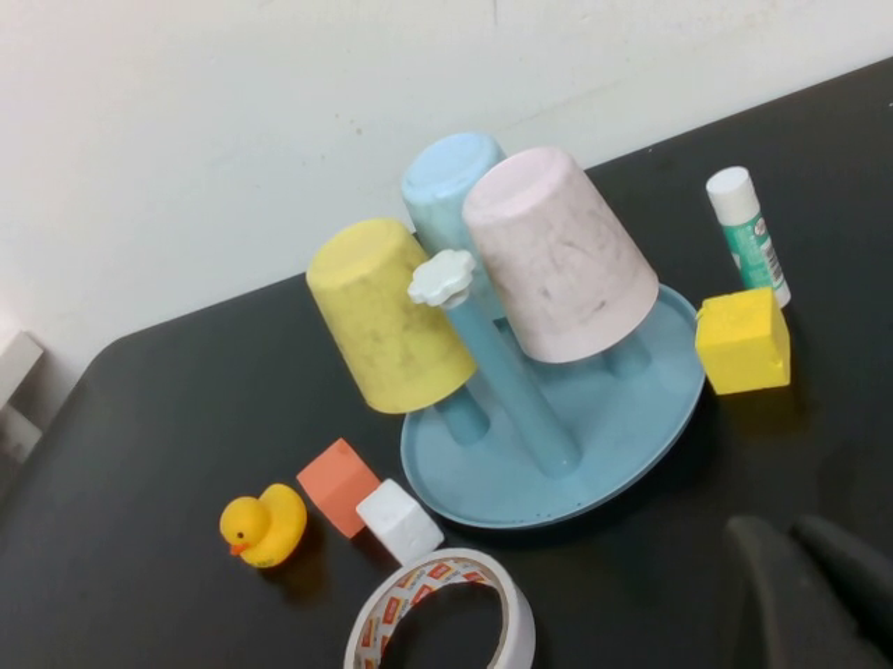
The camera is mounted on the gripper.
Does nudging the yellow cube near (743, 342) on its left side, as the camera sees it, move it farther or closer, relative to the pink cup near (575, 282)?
farther

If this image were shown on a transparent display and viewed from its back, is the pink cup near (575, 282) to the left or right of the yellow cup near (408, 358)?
left

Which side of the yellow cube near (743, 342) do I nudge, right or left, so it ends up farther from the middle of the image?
left

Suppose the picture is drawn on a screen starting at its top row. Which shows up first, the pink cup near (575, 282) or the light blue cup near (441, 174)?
the light blue cup

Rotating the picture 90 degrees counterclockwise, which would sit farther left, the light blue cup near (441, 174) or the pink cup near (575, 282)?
the light blue cup

